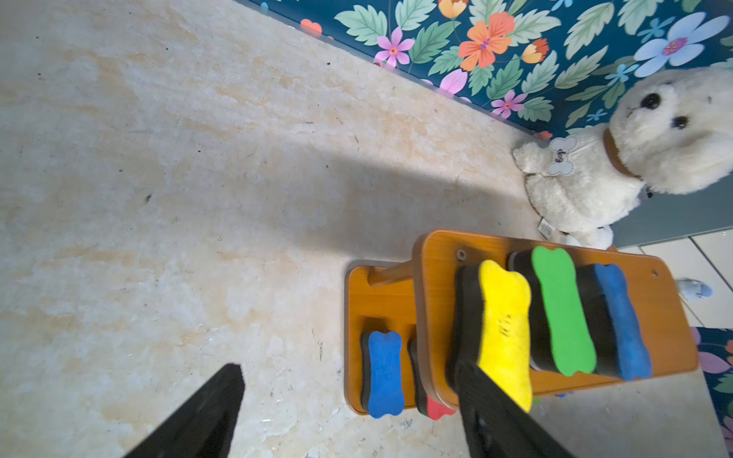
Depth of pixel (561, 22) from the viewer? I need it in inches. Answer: approximately 14.2 inches
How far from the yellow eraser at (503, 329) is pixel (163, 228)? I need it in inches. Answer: approximately 11.0 inches
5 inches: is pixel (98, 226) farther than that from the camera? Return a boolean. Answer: true
